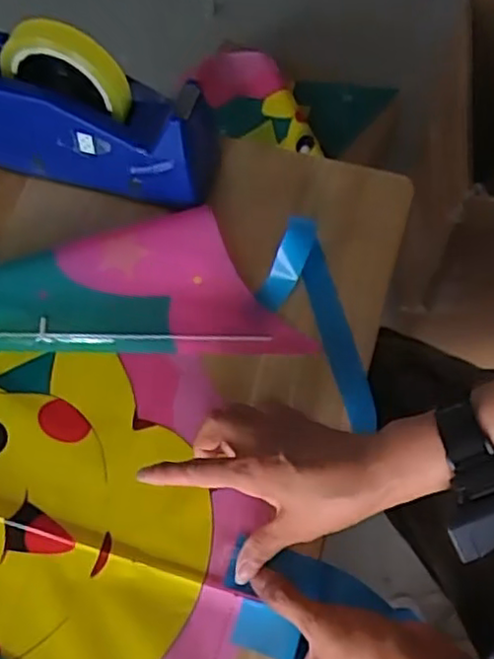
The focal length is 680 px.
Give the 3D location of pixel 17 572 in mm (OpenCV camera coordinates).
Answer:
(-170, 180, 493)

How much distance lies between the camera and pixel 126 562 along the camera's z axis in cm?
49.0

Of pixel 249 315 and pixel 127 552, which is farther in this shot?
pixel 249 315

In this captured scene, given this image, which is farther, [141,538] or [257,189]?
[257,189]

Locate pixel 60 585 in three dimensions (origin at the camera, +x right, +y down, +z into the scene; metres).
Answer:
(-0.137, 0.188, 0.488)

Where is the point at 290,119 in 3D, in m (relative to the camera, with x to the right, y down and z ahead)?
(0.080, -0.372, 1.280)

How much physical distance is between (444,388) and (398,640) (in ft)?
0.748

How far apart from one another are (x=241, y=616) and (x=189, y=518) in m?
0.085

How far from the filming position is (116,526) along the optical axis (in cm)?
50.5

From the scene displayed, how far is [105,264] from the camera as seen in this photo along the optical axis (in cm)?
59.6

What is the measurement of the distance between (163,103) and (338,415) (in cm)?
28.4

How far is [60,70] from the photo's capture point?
0.570 meters

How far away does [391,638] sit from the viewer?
1.329 ft

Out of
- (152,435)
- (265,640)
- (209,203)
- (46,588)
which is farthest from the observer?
(209,203)

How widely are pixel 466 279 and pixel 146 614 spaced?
1.887 feet

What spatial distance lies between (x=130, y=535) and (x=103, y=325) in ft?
0.579

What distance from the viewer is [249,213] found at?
630 mm

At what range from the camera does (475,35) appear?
845mm

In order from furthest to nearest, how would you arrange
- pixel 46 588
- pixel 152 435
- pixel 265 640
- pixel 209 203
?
pixel 209 203 → pixel 152 435 → pixel 46 588 → pixel 265 640

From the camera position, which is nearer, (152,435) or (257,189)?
(152,435)

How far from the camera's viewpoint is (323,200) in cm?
64.5

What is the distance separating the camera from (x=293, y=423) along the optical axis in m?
0.483

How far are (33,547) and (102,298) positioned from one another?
0.683 feet
